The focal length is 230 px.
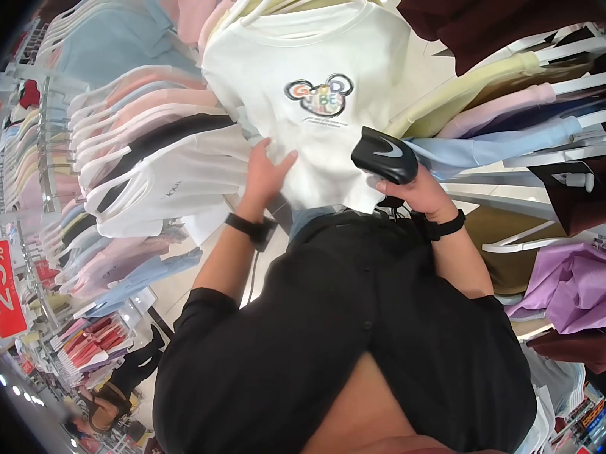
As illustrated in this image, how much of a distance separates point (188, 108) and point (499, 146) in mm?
540

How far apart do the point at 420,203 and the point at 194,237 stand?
5.156ft

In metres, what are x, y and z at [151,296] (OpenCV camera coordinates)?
(-1.381, 0.628, 1.716)

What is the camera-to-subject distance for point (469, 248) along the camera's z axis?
0.32 meters

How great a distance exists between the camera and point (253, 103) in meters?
0.44

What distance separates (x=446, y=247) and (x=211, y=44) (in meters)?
0.53

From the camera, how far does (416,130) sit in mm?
312

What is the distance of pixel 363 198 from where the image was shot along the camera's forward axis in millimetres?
382

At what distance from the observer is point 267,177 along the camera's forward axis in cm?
40.7

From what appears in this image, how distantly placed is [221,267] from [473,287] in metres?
0.43

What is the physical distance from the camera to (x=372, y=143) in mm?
294

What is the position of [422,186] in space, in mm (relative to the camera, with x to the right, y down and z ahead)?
(183, -62, 322)

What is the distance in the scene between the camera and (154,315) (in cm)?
181.9

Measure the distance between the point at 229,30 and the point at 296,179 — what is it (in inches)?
16.56

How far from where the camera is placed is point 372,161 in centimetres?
29.8

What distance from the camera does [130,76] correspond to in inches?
13.41

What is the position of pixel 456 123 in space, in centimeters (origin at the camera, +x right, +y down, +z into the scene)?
(17.8, -12.2, 20.9)
